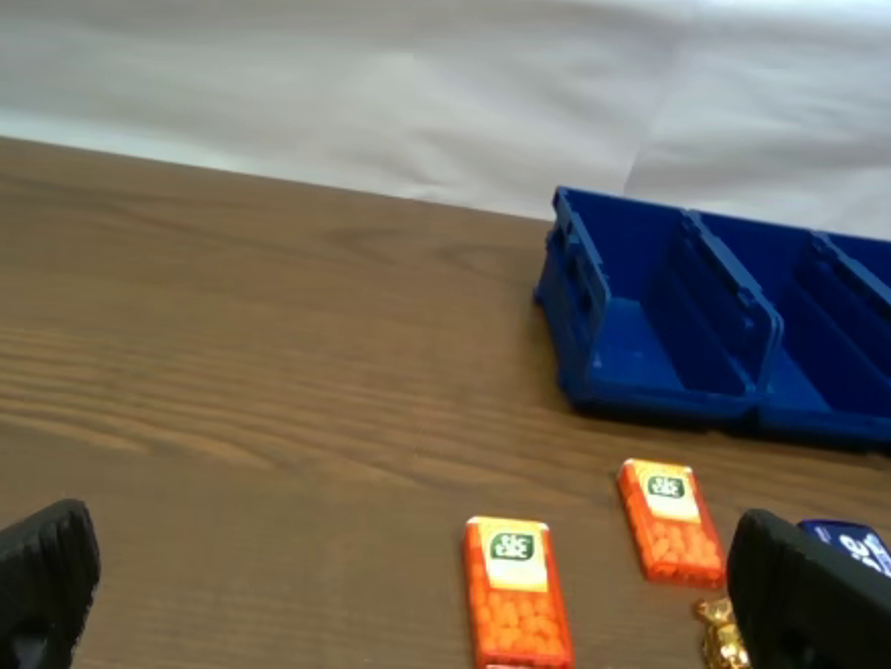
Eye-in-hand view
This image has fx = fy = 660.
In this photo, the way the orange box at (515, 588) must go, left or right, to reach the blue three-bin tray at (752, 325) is right.
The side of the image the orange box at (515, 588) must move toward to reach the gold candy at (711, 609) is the right.
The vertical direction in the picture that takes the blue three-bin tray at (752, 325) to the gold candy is down.
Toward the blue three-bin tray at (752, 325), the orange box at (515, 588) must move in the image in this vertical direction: up.
